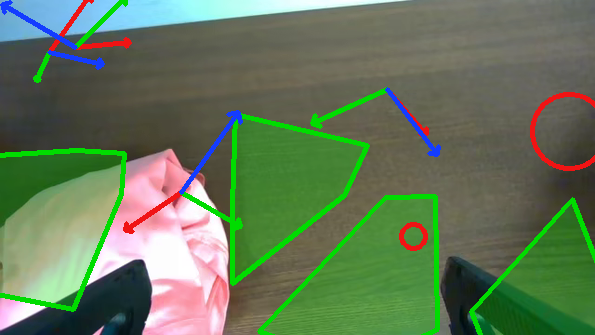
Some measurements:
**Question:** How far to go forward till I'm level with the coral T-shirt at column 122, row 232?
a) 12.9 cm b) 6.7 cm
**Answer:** a

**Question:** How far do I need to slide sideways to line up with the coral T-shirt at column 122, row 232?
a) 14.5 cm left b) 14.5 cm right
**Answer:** a

